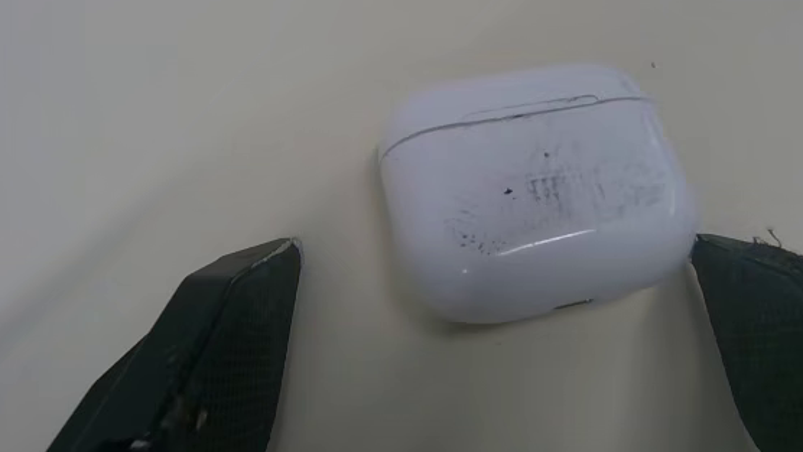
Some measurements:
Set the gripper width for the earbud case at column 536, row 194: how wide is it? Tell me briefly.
Looks like 47 mm.
